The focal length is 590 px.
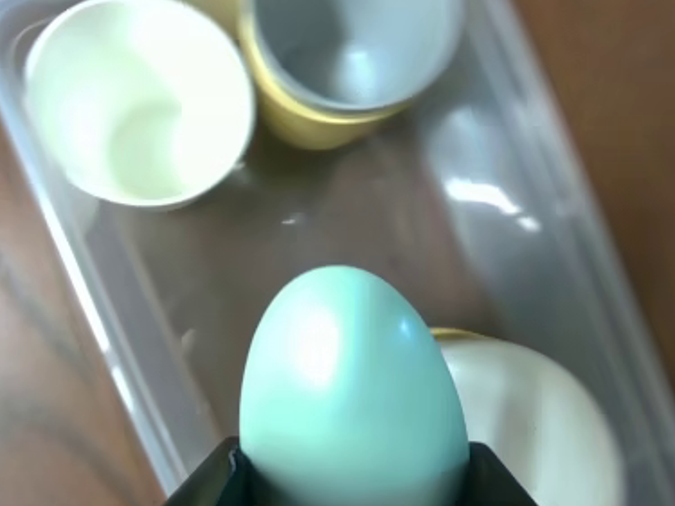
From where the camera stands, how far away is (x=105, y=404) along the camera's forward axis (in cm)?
27.8

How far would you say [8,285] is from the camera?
0.902 ft

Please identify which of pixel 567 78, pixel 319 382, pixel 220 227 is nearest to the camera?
pixel 319 382

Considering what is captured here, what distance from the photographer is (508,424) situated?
24.5 cm

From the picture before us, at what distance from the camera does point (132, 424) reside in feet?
0.919

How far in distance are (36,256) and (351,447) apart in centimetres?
24.7

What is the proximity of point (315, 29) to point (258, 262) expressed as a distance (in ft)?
0.376

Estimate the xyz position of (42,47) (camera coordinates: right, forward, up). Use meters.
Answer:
(-0.097, 0.195, 0.067)

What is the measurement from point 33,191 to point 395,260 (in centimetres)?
18.1

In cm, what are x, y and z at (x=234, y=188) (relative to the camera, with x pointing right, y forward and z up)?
(-5.2, 29.9, 3.3)

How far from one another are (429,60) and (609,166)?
0.178 meters

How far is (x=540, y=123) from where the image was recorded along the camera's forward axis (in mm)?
334

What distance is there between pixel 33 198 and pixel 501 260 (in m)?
0.241

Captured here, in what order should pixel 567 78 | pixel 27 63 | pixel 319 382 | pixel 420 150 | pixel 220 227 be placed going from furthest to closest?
pixel 567 78 > pixel 420 150 > pixel 220 227 > pixel 27 63 > pixel 319 382

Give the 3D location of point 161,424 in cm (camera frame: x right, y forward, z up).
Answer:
(-8.6, 28.3, -8.3)

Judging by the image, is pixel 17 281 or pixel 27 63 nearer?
pixel 27 63

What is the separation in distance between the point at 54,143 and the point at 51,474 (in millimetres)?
164

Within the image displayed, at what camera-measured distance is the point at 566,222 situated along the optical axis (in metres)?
0.329

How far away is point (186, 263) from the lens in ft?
0.955

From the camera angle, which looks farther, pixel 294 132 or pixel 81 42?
pixel 294 132

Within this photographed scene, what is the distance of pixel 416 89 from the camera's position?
0.210 meters

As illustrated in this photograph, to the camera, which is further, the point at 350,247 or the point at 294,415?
the point at 350,247

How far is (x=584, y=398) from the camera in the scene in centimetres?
24.7
